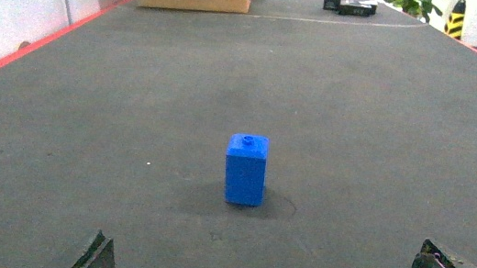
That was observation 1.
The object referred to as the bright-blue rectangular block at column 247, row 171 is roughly 3.3 inches long.
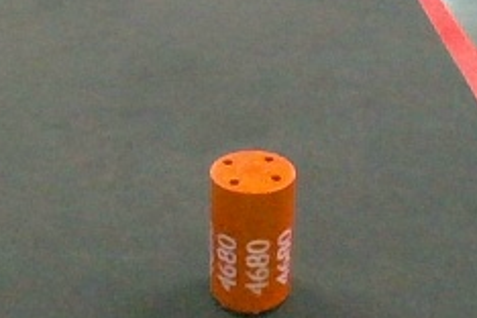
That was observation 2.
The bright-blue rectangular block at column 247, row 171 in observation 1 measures 1.7 inches across.
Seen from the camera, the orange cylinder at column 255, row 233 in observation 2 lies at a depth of 16.3 inches.
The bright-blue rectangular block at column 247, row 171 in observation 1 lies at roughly 16.3 inches from the camera.
